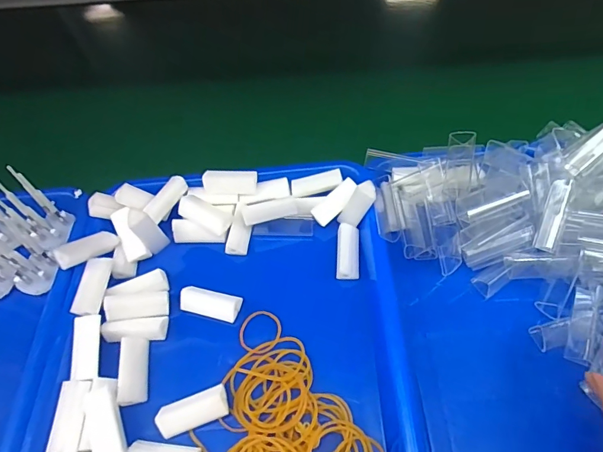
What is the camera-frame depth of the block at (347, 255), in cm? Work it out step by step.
Opposite edges: (347, 223), (347, 280)
Actual size across the view ≈ 4.7 cm
Apparent size = 280 − 223 = 57 px
Focal length ≈ 410 px
Depth = focal length × actual size / apparent size = 410 × 4.7 / 57 = 33.8 cm
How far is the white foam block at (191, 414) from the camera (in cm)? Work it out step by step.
Opposite edges: (156, 426), (227, 397)
Actual size across the view ≈ 5.2 cm
Apparent size = √((227 − 156)² + (426 − 397)²) = 77 px
Depth = focal length × actual size / apparent size = 410 × 5.2 / 77 = 27.7 cm
